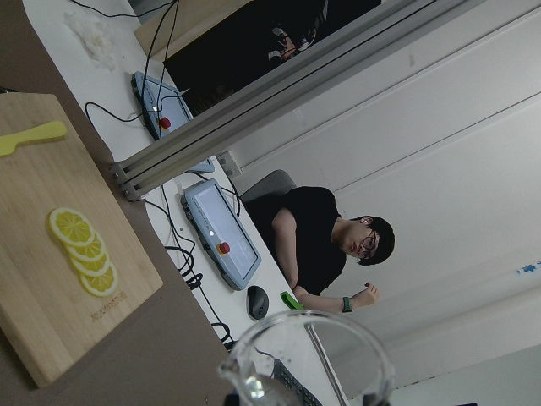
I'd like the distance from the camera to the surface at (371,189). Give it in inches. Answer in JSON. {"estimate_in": 97.7}
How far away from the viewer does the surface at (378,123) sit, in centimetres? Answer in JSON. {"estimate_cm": 237.3}
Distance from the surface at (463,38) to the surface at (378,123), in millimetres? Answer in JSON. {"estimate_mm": 638}
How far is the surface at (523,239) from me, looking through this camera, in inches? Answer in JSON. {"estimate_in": 93.9}
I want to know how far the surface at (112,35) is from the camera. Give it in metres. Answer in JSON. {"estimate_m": 1.006}
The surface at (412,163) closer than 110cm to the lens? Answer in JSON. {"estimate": false}
